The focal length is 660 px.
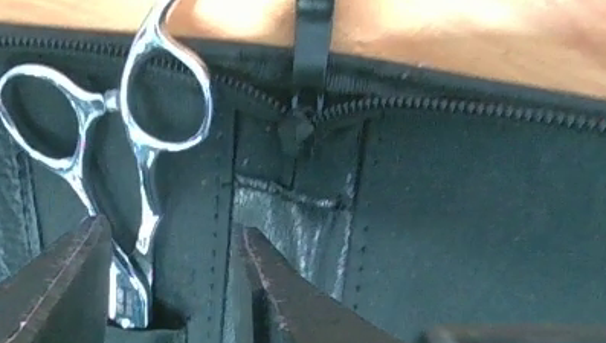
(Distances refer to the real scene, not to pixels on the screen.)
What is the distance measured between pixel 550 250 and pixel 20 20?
0.463 ft

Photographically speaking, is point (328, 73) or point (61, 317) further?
point (328, 73)

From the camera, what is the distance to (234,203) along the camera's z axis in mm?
168

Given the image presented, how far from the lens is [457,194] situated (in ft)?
0.533

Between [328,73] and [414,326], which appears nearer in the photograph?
[328,73]

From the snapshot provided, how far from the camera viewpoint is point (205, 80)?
0.494 feet

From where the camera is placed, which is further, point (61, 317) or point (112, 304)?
point (112, 304)

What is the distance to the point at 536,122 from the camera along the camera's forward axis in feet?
0.509

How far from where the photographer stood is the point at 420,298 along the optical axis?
173 mm

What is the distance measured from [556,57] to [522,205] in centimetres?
3.4

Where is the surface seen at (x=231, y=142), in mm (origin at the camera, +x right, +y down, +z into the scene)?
(-18, -7, 162)

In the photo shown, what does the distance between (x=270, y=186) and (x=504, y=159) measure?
0.054 m

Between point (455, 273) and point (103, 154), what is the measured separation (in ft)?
0.307

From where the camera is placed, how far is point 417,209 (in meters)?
0.165

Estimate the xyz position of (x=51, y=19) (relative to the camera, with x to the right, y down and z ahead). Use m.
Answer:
(-0.063, -0.038, 0.156)

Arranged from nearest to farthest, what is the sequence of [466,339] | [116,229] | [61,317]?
[466,339], [61,317], [116,229]

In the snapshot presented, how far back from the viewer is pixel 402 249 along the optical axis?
16.9 centimetres

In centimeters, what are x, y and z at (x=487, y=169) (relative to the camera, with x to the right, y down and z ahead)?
(4.2, 0.0, 16.0)

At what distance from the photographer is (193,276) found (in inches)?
6.99

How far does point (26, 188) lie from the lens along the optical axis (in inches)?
6.73

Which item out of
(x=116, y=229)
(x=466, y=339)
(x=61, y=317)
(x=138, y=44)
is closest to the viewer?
(x=466, y=339)

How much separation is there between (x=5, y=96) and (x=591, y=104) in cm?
13.9
